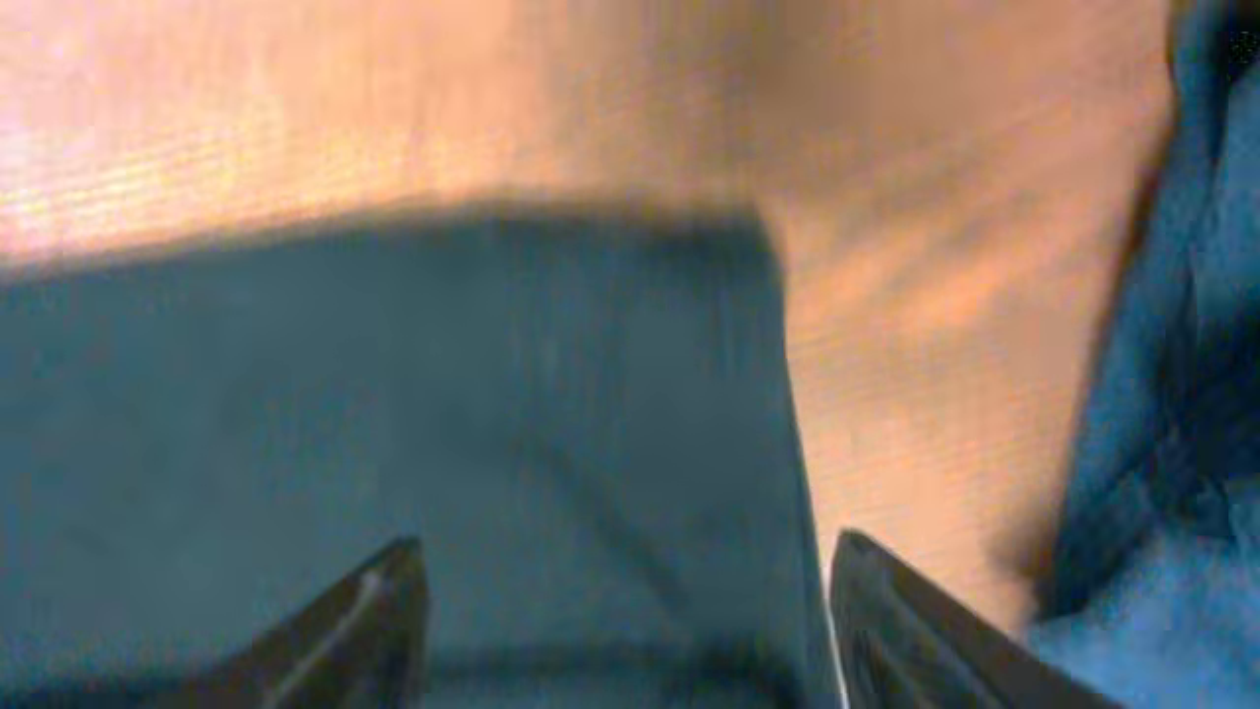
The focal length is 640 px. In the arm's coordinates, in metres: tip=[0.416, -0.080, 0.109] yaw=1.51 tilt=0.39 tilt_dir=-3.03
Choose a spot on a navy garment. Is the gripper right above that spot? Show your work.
Navy garment: at (487, 385)
Where the gripper would land: (651, 439)
Error right in the picture ≈ -0.057 m
Error up in the picture ≈ 0.018 m
Picture right, in the arm's axes = (cos(yaw), sin(yaw)) = (cos(1.51), sin(1.51)) = (0.061, 0.998)
Picture up, in the arm's axes = (-sin(yaw), cos(yaw)) = (-0.998, 0.061)
Move = error right * picture right + error up * picture up = -0.057 * (0.061, 0.998) + 0.018 * (-0.998, 0.061) = (-0.021, -0.056) m
Target = tip + move = (0.416, -0.080) + (-0.021, -0.056) = (0.395, -0.136) m
Distance to move = sqrt((-0.021)^2 + (-0.056)^2) = 0.060 m
Lined up (within 0.02 m)? 0.060 >= 0.02, so no
